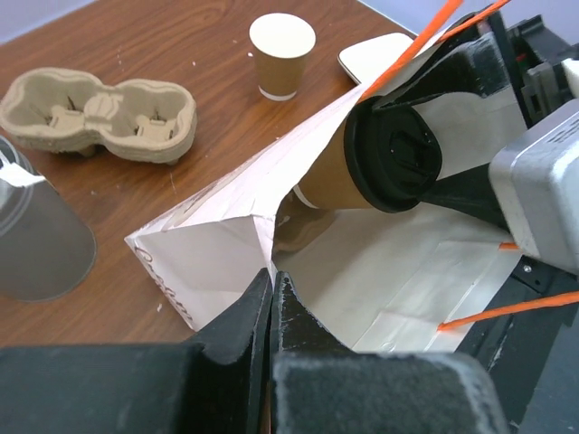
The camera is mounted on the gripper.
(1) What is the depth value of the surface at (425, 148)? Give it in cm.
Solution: It's about 26 centimetres away.
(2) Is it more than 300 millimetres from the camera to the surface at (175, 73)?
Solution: yep
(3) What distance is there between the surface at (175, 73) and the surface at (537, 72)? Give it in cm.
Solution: Just about 52 centimetres.
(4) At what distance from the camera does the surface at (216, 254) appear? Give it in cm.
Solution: The camera is 17 centimetres from the surface at (216, 254).
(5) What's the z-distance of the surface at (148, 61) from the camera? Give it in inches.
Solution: Somewhere near 22 inches.
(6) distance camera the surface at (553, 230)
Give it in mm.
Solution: I'd estimate 100 millimetres.
